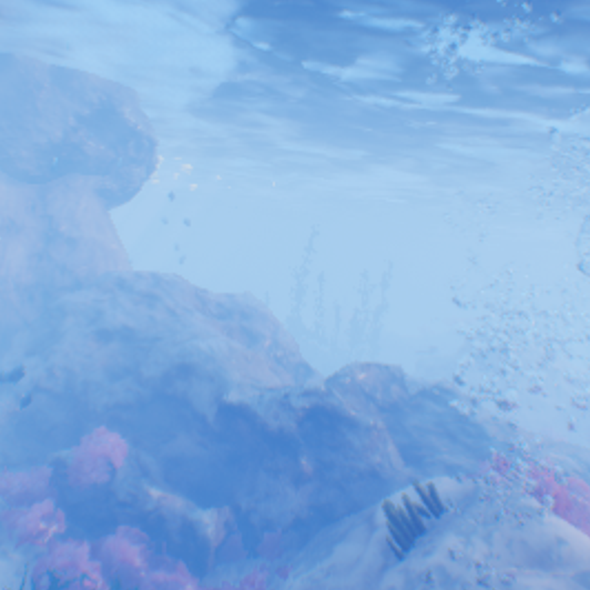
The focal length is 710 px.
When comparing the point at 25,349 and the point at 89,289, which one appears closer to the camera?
the point at 25,349

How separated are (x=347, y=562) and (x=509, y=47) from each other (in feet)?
42.4

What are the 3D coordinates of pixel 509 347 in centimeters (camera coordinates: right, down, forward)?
(1021, 219, 3500)

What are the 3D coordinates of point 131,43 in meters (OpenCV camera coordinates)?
(-5.21, -8.09, 21.52)

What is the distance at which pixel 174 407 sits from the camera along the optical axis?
59.2ft

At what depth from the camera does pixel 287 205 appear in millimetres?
76306

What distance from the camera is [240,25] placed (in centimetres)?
1858

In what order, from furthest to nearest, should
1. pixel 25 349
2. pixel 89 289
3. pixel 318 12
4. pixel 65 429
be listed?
pixel 89 289
pixel 25 349
pixel 65 429
pixel 318 12

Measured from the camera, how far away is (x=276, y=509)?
15352mm

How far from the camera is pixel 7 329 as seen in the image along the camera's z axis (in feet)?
77.2

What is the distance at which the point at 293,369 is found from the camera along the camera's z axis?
74.7 ft

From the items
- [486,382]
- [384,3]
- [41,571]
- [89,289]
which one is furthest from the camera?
[486,382]

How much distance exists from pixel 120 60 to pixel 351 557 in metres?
18.2

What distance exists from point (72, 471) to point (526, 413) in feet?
70.9

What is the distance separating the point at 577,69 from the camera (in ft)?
62.6

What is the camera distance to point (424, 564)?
11.1 m

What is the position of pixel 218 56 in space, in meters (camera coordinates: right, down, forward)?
(-2.48, -7.76, 21.89)

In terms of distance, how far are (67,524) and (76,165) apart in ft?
49.1

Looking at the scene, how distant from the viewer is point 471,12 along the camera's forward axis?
1576 cm

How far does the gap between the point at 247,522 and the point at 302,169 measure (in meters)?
33.6

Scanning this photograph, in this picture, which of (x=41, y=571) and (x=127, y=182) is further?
(x=127, y=182)

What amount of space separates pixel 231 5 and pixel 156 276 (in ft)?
31.0

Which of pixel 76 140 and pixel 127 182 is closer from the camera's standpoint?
pixel 76 140
